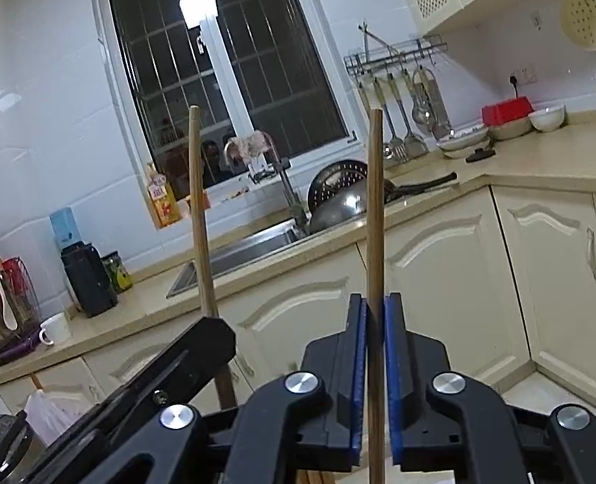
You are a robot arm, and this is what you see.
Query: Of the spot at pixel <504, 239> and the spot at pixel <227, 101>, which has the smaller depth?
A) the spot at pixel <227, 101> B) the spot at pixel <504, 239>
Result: B)
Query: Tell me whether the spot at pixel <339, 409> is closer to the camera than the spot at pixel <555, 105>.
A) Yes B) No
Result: A)
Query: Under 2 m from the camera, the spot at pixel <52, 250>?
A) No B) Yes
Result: B)
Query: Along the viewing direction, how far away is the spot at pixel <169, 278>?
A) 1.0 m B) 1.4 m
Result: B)
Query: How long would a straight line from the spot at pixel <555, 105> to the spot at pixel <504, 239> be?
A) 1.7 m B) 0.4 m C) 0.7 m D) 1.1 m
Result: C)
